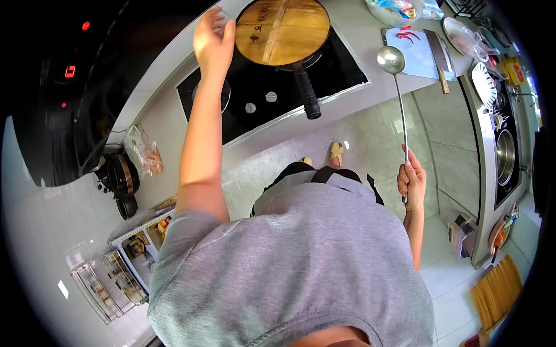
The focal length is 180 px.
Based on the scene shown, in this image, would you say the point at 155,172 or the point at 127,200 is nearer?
the point at 155,172

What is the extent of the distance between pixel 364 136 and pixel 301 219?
48.43 inches

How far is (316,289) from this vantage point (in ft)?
0.484

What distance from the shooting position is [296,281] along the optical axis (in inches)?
5.96

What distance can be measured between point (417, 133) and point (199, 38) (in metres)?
1.475

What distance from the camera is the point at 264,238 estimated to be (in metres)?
0.192

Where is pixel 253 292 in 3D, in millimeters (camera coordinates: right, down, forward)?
(-20, 117, 143)

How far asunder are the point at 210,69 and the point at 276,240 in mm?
287

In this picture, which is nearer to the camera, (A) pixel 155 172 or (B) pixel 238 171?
(A) pixel 155 172

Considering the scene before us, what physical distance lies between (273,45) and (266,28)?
0.264ft

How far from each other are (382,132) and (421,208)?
1.080 meters

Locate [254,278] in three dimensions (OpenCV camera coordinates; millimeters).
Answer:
(-21, 107, 156)

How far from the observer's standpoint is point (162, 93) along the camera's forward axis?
787 mm

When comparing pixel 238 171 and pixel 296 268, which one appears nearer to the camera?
pixel 296 268

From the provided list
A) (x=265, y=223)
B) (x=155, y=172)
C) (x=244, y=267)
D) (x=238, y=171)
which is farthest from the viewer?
(x=238, y=171)

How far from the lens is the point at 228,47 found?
0.796 feet

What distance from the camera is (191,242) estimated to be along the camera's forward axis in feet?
0.606

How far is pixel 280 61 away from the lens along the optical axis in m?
0.445

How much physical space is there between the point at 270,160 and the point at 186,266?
1.380 meters

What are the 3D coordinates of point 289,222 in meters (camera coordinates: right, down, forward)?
(0.017, 0.060, 0.207)

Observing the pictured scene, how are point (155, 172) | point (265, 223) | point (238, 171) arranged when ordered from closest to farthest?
point (265, 223)
point (155, 172)
point (238, 171)

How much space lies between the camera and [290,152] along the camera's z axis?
1418 millimetres

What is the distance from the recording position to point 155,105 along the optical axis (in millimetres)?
833
